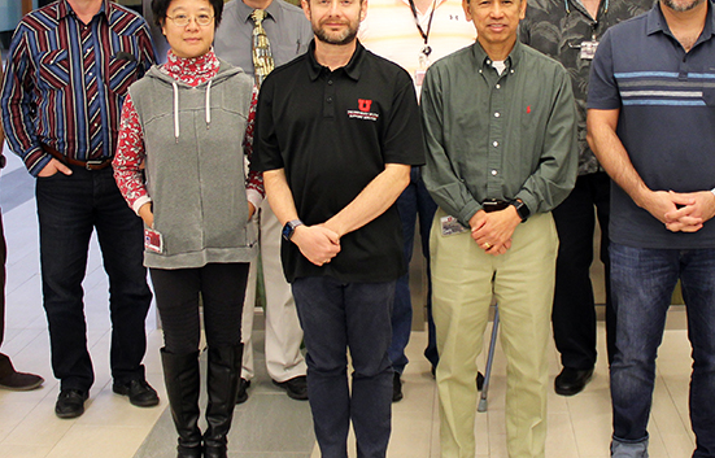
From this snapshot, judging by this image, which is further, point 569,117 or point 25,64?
point 25,64

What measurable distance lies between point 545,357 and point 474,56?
914 millimetres

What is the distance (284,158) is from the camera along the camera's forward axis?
3280 mm

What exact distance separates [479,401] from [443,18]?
1417mm

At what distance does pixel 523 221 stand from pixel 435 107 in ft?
1.37

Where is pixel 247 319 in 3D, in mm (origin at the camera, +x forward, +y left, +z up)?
(4424, 420, -345)

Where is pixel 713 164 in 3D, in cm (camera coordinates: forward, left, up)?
(320, -101, 18)

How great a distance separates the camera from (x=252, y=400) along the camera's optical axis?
4.33 m

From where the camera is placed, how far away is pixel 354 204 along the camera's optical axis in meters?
3.20

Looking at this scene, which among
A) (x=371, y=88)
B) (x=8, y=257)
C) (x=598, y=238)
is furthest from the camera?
(x=8, y=257)

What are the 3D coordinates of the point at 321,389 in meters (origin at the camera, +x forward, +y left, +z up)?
(3.37, 0.10, -0.47)

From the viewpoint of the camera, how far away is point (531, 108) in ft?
10.6

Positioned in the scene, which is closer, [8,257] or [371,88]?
[371,88]

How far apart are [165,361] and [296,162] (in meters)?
0.77

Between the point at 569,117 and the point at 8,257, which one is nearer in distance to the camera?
the point at 569,117

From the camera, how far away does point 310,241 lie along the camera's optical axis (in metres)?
3.19

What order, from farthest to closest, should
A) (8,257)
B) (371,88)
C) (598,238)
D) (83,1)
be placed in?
(8,257)
(598,238)
(83,1)
(371,88)

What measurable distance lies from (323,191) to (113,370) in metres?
1.53

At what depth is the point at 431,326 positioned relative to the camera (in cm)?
439

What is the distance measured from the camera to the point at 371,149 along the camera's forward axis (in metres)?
3.22

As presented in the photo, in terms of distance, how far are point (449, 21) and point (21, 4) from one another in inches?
584

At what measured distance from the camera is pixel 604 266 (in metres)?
4.90

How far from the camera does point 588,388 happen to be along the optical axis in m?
4.34
